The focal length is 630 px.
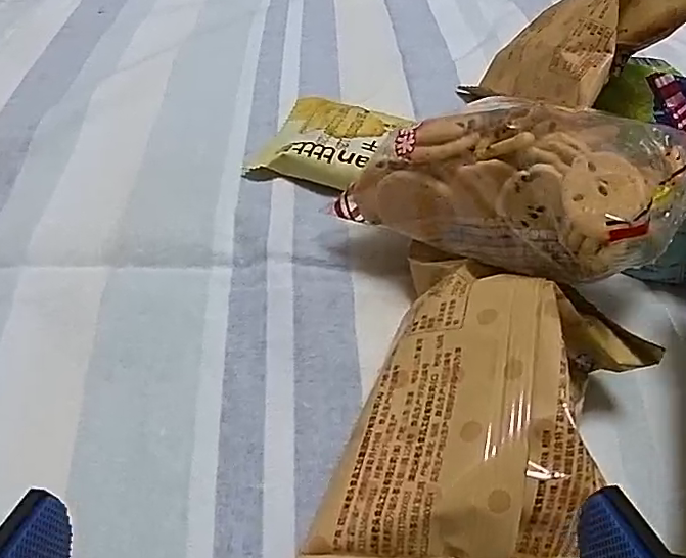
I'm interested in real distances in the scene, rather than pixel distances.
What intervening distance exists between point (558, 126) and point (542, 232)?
0.109ft

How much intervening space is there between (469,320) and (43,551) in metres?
0.112

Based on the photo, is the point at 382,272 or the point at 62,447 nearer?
the point at 62,447

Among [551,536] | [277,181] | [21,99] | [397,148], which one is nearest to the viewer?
[551,536]

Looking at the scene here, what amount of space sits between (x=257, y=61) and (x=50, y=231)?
0.457 feet

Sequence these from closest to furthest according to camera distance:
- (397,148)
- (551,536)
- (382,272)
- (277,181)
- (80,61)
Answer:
(551,536) < (397,148) < (382,272) < (277,181) < (80,61)

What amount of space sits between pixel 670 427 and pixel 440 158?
0.351 ft

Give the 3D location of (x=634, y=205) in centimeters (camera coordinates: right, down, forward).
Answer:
(7.2, -1.9, 14.3)

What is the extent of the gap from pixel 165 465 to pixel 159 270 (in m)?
0.067

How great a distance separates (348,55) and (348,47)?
1.1 cm

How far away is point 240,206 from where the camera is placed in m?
0.215

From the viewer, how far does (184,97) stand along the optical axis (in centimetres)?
26.3

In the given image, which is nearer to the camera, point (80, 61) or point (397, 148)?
point (397, 148)

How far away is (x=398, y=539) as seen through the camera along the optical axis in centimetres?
13.2

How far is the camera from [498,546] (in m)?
0.127

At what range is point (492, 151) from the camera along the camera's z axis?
162 mm

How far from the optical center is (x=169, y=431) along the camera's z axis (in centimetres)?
15.9

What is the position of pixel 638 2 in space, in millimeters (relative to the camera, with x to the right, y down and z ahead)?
(117, -110, 212)

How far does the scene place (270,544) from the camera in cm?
14.2

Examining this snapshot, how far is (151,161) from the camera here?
23.0 cm

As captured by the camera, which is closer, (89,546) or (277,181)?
(89,546)

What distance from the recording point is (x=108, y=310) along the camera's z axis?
0.601ft

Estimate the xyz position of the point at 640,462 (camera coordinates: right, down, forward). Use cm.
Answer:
(8.7, 5.2, 16.3)
